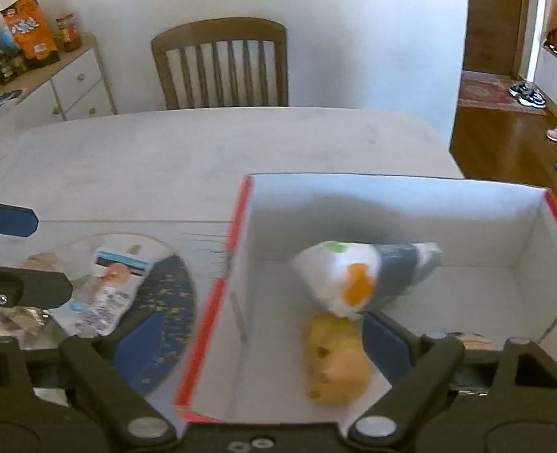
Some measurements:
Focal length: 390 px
Input: How much distance separates the camera from pixel [4, 209]?
Output: 7.6 inches
Input: Compare the depth of pixel [250, 62] and pixel [89, 120]. Which is farther?
Output: pixel [250, 62]
Input: What's the range from the camera to pixel [218, 53]?
Output: 47.2 inches
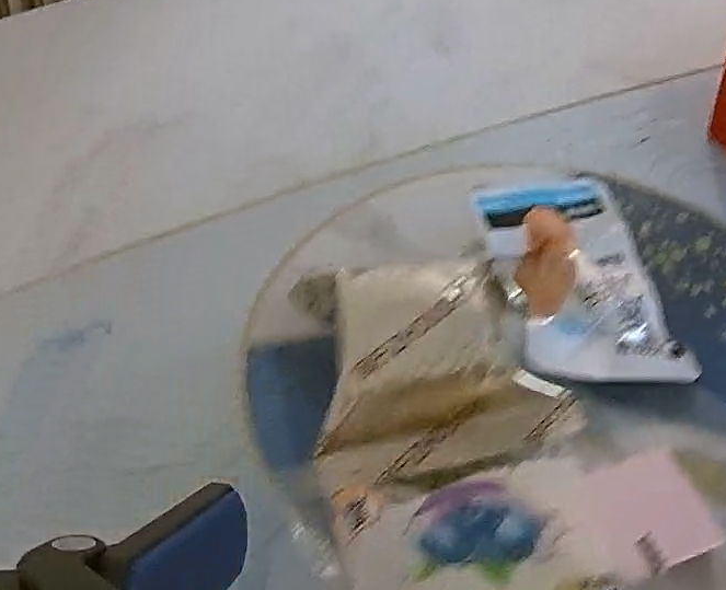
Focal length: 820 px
Input: How much distance separates the camera from pixel [698, 199]?
Output: 15.2 inches
Input: Compare the depth of pixel [508, 79] and pixel [292, 253]. Which is farther?
Output: pixel [508, 79]
Input: What's the range from the camera to pixel [396, 106]?
Output: 17.5 inches
